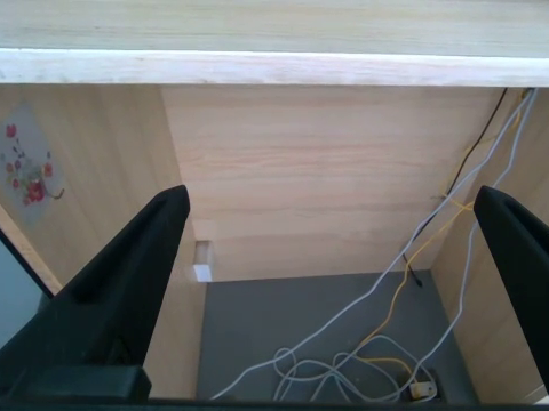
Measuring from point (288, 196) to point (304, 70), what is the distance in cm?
76.4

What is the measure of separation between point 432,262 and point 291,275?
449 millimetres

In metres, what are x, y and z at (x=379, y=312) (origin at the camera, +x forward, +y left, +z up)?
(1.119, -0.313, -0.321)

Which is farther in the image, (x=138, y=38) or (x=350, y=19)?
(x=350, y=19)

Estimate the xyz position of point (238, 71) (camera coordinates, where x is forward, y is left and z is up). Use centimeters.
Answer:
(19.7, 1.7, 6.6)

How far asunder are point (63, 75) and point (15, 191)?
15.8 centimetres

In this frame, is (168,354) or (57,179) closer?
(57,179)

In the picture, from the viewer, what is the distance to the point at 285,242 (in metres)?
1.08

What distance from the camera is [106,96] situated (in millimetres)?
504

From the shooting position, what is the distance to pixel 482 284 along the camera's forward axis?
0.94 meters

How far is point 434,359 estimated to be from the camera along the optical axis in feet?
3.38

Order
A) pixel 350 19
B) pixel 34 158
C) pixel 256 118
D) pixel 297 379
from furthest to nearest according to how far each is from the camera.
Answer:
pixel 297 379, pixel 256 118, pixel 34 158, pixel 350 19

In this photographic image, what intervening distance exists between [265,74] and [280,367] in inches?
38.26

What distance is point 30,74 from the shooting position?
0.20 m

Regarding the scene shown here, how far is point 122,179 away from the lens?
1.760ft

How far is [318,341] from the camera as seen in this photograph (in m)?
1.07

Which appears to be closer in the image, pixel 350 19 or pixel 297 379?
pixel 350 19

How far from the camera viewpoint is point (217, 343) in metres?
1.07

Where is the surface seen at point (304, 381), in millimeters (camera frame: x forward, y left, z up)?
(1002, -82, -467)

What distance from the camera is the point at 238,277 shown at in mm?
1181

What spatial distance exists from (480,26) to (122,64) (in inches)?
7.94

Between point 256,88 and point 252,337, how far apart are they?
26.88 inches

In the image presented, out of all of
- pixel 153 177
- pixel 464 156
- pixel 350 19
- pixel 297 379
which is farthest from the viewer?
pixel 297 379
